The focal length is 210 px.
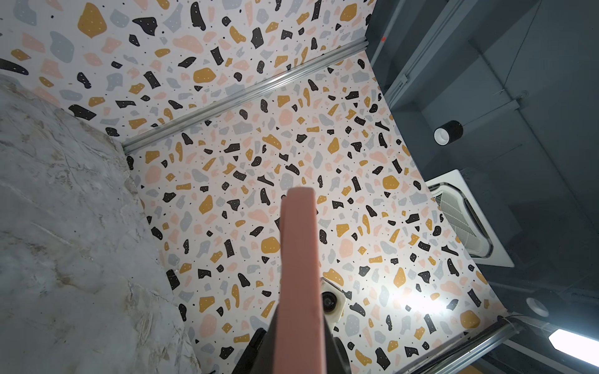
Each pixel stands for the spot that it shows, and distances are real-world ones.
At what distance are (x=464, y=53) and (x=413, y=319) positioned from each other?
8.997 ft

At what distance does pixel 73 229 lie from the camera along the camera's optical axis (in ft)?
1.286

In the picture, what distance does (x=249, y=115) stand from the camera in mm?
773

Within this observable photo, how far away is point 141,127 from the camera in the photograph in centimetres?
68.5

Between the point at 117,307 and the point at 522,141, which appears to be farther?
the point at 522,141

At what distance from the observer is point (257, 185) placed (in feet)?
2.447

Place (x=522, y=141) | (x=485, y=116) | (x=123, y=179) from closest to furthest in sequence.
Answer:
(x=123, y=179), (x=522, y=141), (x=485, y=116)

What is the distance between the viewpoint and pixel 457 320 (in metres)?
0.708

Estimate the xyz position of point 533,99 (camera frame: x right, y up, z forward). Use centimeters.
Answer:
(214.2, 82.6, 189.0)

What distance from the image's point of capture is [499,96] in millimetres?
2116

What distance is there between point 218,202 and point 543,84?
277.9cm

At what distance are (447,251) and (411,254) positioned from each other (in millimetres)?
141

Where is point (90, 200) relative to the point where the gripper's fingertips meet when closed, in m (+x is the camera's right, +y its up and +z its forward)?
(-0.445, 0.045, 0.363)

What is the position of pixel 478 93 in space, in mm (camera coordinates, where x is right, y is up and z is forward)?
(1977, 1048, 2265)

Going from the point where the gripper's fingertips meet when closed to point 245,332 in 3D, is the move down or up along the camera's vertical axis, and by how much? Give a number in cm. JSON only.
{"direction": "down", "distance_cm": 34.4}

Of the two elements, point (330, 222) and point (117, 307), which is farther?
point (330, 222)

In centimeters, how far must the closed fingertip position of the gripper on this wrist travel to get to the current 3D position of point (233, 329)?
68.3

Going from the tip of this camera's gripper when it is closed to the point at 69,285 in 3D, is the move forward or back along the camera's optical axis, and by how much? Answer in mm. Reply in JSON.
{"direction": "forward", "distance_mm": 250}

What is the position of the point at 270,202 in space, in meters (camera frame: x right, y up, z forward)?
(-0.089, -0.017, 0.741)

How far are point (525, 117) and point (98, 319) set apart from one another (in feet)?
10.274

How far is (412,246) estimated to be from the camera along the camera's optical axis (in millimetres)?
762

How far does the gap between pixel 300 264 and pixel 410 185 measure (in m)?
0.863

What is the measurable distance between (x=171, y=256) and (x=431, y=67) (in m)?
2.973

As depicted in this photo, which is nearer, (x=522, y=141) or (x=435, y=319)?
(x=435, y=319)

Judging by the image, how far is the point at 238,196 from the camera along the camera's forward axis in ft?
2.406

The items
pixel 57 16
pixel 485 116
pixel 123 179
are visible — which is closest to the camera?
pixel 57 16

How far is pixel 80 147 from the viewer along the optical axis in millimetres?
494
